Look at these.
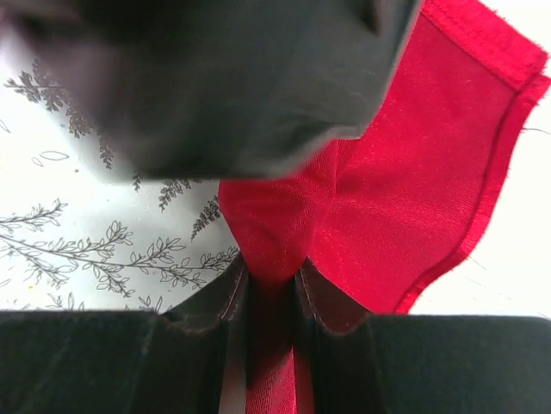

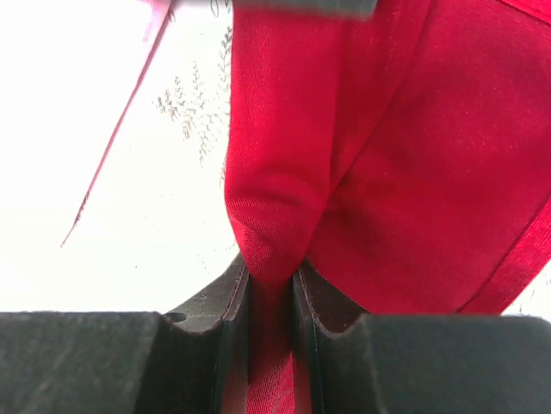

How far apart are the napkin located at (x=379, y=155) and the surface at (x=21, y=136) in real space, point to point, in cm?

About 20.2 centimeters

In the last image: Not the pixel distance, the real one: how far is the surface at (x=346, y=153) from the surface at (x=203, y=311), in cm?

About 7.3 centimeters

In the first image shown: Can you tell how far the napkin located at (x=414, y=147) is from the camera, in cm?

About 14.8 centimeters

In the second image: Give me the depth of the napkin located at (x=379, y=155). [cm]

About 11.8 centimeters

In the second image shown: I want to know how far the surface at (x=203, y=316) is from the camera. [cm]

About 7.5 centimeters

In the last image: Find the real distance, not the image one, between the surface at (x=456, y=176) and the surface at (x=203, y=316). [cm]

About 9.1 centimeters

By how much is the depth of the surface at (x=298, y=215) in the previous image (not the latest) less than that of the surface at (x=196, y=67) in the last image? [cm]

3.7 centimeters

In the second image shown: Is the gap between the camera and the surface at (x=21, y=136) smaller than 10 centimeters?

No

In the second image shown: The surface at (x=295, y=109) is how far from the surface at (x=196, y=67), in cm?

About 6.3 centimeters

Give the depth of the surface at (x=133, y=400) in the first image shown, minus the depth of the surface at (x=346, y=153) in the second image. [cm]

-8.6 centimeters

